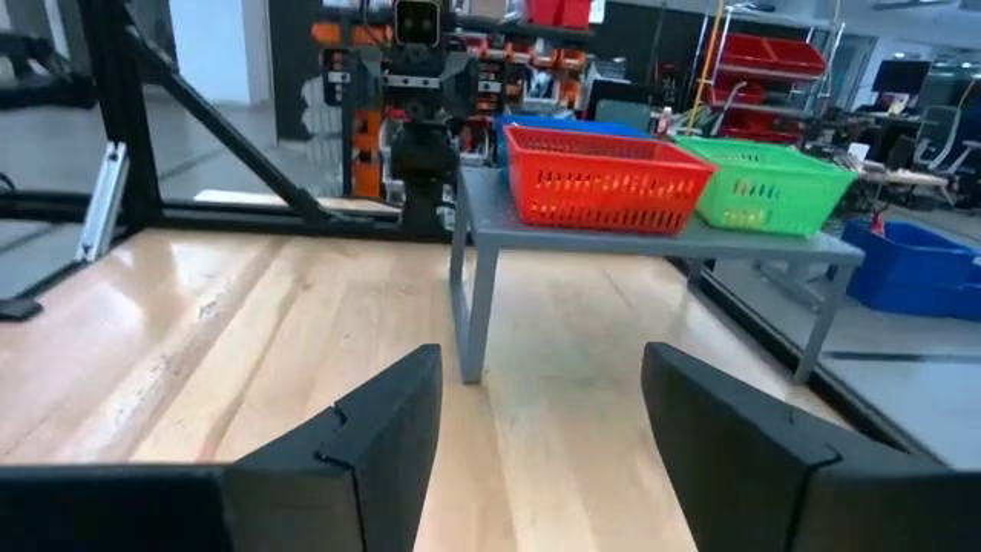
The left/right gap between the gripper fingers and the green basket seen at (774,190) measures 21.6 centimetres to the right.
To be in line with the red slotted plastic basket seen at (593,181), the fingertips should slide 6.5 centimetres to the right.
